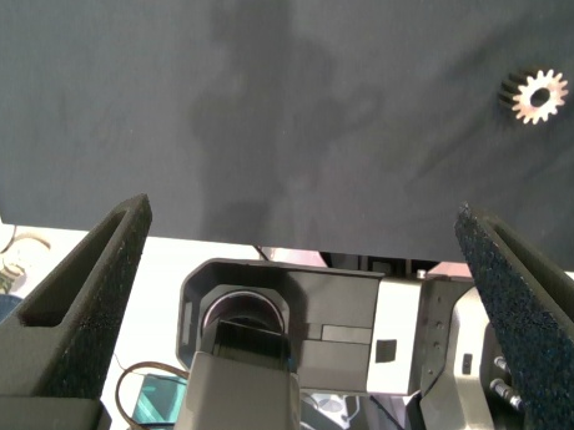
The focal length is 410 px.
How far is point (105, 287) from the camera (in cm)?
8.8
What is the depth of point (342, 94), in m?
0.339
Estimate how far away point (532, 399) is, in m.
0.089
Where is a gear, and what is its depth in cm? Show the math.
Location: (534, 91)
Edges: (534, 70), (534, 124)
Size in pixels = 124 - 70 = 54 px
Physical size ≈ 4.1 cm
Distance from the camera = focal length · physical size / size in pixels = 410 · 4.1 / 54 = 31.1 cm
